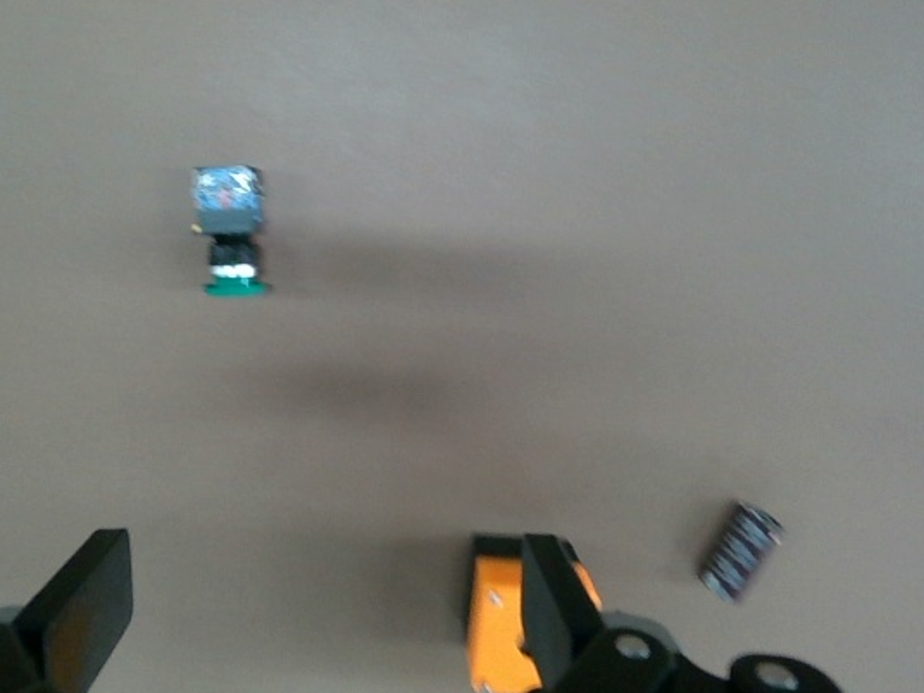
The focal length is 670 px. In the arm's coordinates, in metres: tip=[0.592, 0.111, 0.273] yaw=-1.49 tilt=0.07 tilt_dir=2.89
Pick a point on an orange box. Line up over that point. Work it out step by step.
Orange box: pixel (499, 636)
Where the gripper would land: (365, 320)
Gap right in the picture ≈ 0.083 m
Gap up in the picture ≈ -0.196 m
Picture right, in the arm's axes = (cos(yaw), sin(yaw)) = (cos(-1.49), sin(-1.49)) = (0.081, -0.997)
Picture up, in the arm's axes = (-sin(yaw), cos(yaw)) = (0.997, 0.081)
Move = gap right × picture right + gap up × picture up = 0.083 × (0.081, -0.997) + (-0.196) × (0.997, 0.081) = (-0.189, -0.099) m
Goal = tip + move = (0.592, 0.111) + (-0.189, -0.099) = (0.403, 0.012) m
Length of the move = √((-0.189)² + (-0.099)²) = 0.213 m
Already lined up (within 0.02 m)? 0.213 ≥ 0.02, so no
